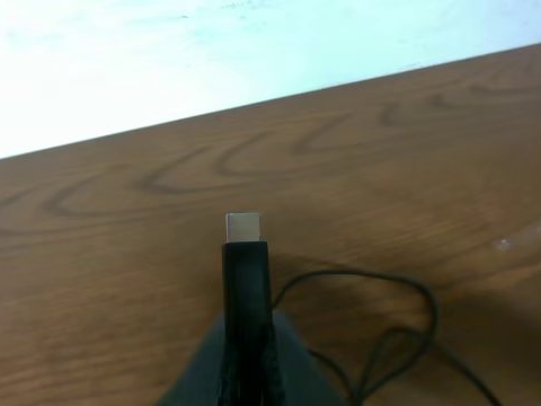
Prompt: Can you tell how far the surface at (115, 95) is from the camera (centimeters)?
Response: roughly 44.5 cm

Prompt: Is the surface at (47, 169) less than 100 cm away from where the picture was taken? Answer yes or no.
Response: yes

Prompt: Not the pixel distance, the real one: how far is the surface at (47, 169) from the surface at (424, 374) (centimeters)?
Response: roughly 47.1 cm

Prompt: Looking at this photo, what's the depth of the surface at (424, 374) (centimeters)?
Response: roughly 31.9 cm

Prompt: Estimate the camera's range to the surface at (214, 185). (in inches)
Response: roughly 17.2 in

